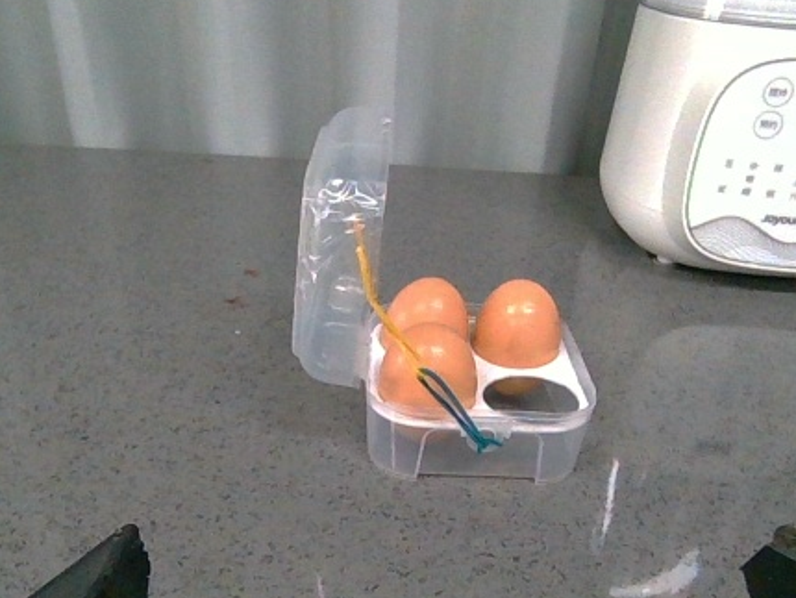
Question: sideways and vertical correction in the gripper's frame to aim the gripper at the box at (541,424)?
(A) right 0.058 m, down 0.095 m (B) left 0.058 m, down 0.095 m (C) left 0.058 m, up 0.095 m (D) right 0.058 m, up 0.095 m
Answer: (A)

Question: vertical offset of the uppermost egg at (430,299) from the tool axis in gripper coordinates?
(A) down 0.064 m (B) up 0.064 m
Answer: (A)

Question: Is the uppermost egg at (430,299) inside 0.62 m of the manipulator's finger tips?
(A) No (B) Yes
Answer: (B)

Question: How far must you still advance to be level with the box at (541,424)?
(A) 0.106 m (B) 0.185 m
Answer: (B)

